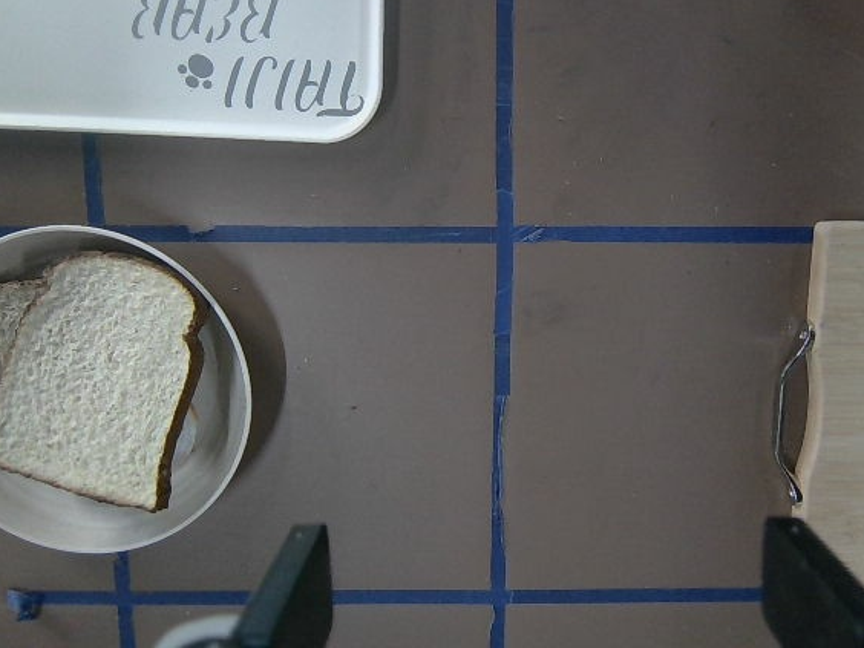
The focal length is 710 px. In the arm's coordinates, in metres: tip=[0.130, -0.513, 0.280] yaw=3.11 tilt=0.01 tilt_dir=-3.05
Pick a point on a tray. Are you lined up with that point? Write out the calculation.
Tray: pixel (170, 23)
Spot straight below the gripper: (505, 333)
Error right in the image ≈ -0.189 m
Error up in the image ≈ 0.187 m
Image right, in the arm's axes = (cos(yaw), sin(yaw)) = (cos(3.11), sin(3.11)) = (-1.000, 0.032)
Image up, in the arm's axes = (-sin(yaw), cos(yaw)) = (-0.032, -1.000)
Move = error right × image right + error up × image up = -0.189 × (-1.000, 0.032) + 0.187 × (-0.032, -1.000) = (0.183, -0.193) m
Goal = tip + move = (0.130, -0.513) + (0.183, -0.193) = (0.313, -0.706) m
Distance to move = √(0.183² + (-0.193)²) = 0.266 m
Lined up (within 0.02 m)? 0.266 ≥ 0.02, so no
